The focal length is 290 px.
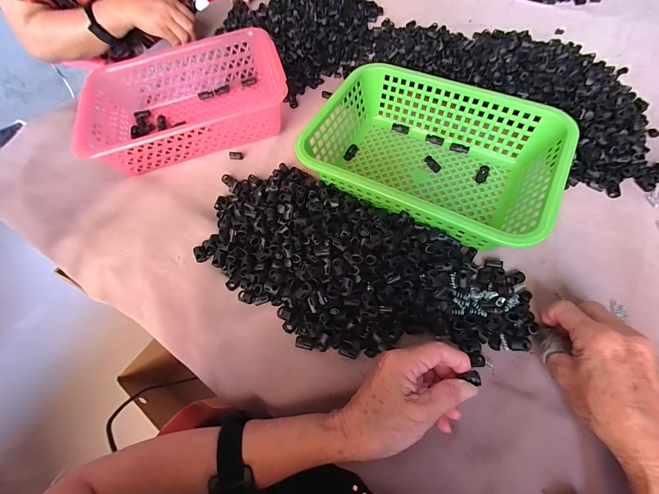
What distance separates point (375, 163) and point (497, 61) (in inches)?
10.65

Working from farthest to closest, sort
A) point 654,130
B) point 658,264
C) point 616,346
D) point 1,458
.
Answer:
point 1,458, point 654,130, point 658,264, point 616,346

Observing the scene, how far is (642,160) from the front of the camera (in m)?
0.40

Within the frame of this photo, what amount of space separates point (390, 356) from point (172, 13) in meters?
0.74

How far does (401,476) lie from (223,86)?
62.9 centimetres

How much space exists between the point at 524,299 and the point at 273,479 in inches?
12.16

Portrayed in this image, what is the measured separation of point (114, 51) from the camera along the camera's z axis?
63.1cm

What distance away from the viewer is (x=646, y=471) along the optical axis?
0.20 metres

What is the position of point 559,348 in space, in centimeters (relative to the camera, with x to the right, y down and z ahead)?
(21.5, 9.5, 27.4)

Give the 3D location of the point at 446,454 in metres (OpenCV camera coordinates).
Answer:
(0.105, 0.185, 0.261)

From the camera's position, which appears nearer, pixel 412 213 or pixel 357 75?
pixel 412 213

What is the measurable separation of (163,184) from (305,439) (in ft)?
1.28

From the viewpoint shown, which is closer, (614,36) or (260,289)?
(260,289)

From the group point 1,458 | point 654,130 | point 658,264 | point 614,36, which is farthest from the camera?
point 1,458

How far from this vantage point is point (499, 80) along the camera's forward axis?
470 millimetres

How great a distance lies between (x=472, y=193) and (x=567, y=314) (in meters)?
0.19

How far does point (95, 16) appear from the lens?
562 millimetres

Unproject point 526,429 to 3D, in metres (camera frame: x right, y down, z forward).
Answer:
(0.179, 0.166, 0.266)

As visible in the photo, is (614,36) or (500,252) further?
(614,36)

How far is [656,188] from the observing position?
0.39 meters

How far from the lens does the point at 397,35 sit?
58.8 centimetres

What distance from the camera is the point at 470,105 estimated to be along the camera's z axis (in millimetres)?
405

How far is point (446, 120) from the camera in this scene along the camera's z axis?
0.43 meters
